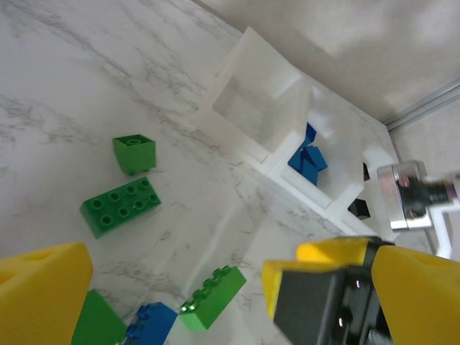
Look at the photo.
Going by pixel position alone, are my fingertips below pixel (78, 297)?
No.
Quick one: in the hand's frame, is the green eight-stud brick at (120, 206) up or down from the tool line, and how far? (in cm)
Down: 7.8 centimeters.
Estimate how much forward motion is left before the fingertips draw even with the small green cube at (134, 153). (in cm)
17.6 centimeters.
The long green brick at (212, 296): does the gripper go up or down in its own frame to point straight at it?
Down.
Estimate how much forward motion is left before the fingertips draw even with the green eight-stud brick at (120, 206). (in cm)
13.2 centimeters.
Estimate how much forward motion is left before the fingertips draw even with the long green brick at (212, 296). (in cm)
9.5 centimeters.
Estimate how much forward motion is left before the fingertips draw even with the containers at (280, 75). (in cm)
39.6 centimeters.
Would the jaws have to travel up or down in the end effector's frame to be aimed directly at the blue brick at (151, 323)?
Down.
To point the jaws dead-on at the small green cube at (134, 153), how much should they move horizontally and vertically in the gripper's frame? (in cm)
Left: 9.6 centimeters, then down: 4.7 centimeters.
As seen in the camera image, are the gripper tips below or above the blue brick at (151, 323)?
Above.
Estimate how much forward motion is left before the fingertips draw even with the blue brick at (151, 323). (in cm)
5.9 centimeters.
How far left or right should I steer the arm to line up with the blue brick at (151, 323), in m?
Left: 0.061 meters.
